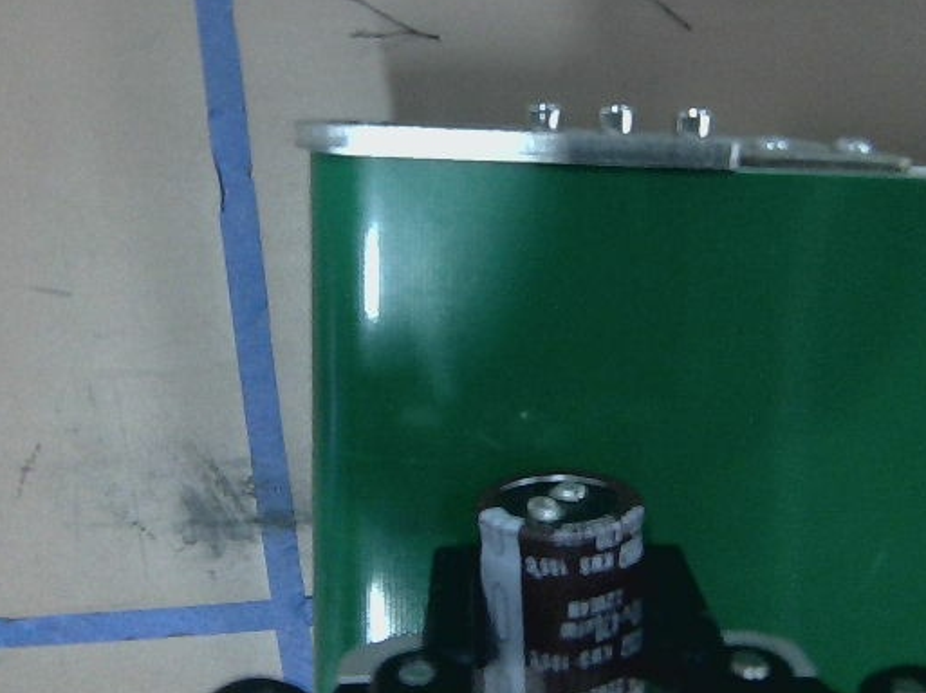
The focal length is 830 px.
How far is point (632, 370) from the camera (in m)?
0.161
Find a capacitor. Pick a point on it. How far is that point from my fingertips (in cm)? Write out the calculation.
Where the fingertips would meet: pixel (555, 596), depth ~ 16.0 cm
Capacitor: pixel (564, 583), depth ~ 13.7 cm
Ahead = object depth - fingertip depth = 13.7 - 16.0 = -2.3 cm
Right of the fingertips ~ 0.0 cm
Down from the fingertips ~ -1.1 cm
Straight-line distance = sqrt(ahead**2 + right**2 + down**2) = sqrt((-2.3)**2 + 0.0**2 + (-1.1)**2) = 2.5 cm
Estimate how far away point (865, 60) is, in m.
0.219
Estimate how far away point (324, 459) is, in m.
0.167
